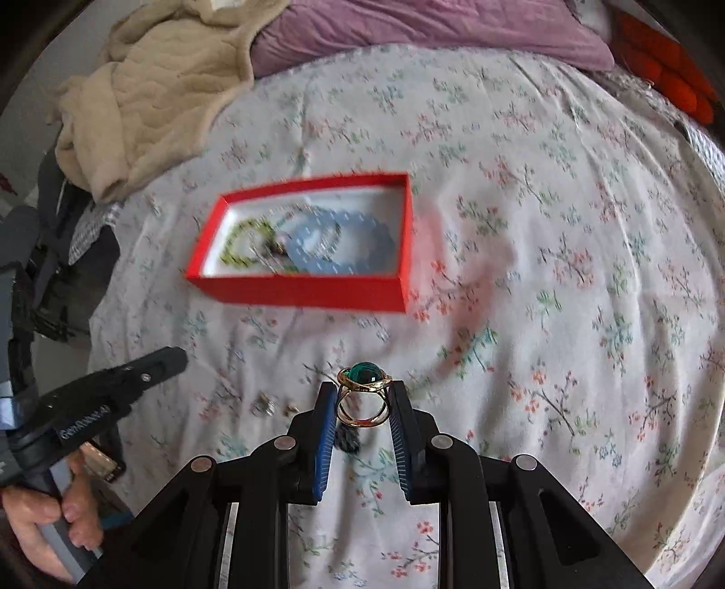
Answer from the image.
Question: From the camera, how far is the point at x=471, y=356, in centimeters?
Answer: 17.8cm

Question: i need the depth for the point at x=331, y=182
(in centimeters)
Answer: 20.4cm

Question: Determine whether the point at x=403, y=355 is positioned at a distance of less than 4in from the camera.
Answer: no

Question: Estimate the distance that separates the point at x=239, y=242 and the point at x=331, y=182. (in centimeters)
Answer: 9.5cm

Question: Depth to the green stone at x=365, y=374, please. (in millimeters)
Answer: 117mm

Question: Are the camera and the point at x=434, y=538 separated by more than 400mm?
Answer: no

